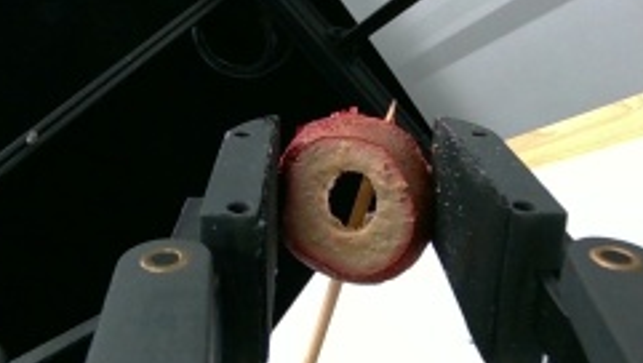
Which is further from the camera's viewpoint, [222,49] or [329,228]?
[222,49]

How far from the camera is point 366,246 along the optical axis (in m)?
0.107

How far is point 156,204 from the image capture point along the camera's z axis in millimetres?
1402

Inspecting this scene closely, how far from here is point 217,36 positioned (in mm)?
1560

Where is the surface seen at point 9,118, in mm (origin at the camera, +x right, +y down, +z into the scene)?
(-685, -138, 1246)

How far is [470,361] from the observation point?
0.337 metres

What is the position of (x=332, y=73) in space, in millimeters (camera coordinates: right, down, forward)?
(30, -306, 1617)

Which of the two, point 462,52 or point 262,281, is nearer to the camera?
point 262,281

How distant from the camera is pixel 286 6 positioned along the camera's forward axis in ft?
5.077

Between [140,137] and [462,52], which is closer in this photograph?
[140,137]

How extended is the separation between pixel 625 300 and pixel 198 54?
1.542 m

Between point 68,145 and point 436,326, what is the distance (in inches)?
44.76

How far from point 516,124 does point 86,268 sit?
49.36 inches

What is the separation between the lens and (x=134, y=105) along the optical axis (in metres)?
1.406

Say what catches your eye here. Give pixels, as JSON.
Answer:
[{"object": "cored slice", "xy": [358, 198]}]

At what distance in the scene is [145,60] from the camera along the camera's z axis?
1420 millimetres

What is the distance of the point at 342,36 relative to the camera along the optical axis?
1.606 meters

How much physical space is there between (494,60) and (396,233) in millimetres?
1671
